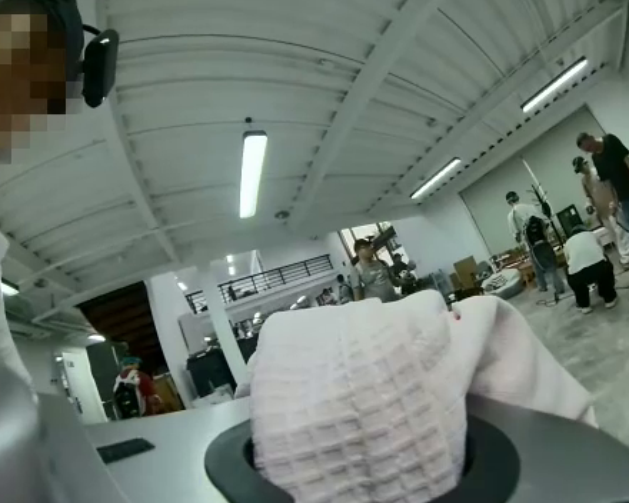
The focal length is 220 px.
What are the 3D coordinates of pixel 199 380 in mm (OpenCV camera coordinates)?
(-1785, 1830, 2779)

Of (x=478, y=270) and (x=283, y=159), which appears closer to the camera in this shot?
(x=283, y=159)

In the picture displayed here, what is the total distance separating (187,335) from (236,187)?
10.159ft

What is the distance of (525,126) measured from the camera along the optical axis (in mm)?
2559

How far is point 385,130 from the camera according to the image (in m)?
2.433

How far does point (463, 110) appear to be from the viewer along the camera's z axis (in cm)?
227.7

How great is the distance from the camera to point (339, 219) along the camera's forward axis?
4252 millimetres

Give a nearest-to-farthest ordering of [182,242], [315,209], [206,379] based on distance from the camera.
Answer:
[206,379]
[182,242]
[315,209]

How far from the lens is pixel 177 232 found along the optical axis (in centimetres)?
288.8

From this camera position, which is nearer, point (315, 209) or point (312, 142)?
point (312, 142)

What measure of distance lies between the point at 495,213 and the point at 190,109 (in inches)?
206.56

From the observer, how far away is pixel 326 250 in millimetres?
5439

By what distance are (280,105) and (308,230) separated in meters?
2.396

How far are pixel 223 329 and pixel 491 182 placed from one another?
562.5 centimetres

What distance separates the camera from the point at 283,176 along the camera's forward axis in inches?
107.59

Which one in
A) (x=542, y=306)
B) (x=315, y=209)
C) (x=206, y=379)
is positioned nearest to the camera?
(x=542, y=306)

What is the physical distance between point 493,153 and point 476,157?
37.4 centimetres

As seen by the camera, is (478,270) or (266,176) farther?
(478,270)

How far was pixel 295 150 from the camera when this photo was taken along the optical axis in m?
2.377

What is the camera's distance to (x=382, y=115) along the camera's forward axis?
217.1 cm

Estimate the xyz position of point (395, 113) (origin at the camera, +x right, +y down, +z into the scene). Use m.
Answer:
(0.861, -1.640, 2.186)

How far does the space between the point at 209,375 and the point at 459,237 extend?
5.364 metres

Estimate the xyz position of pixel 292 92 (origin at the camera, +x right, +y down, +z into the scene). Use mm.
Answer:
(-241, -1360, 1678)
